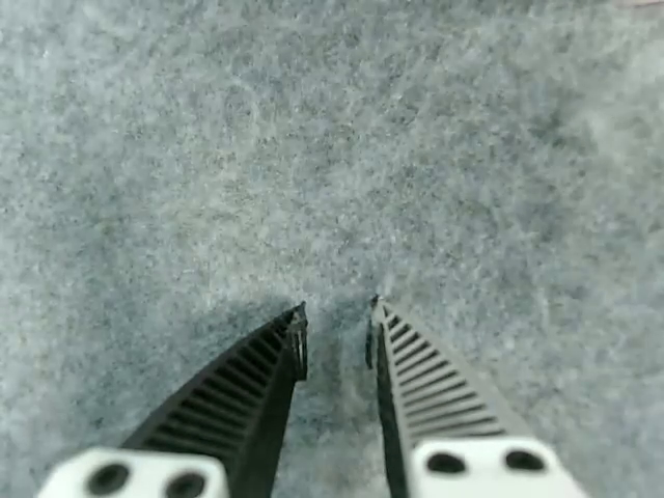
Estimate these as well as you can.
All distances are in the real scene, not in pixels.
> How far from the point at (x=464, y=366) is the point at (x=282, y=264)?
6 centimeters.
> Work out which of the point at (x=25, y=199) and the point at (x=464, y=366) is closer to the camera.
The point at (x=464, y=366).
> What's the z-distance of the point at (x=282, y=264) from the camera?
13 centimeters.
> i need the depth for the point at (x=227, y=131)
13 centimeters.
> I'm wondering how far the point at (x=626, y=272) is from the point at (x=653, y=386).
3 centimeters.
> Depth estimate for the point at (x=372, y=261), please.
12 centimeters.
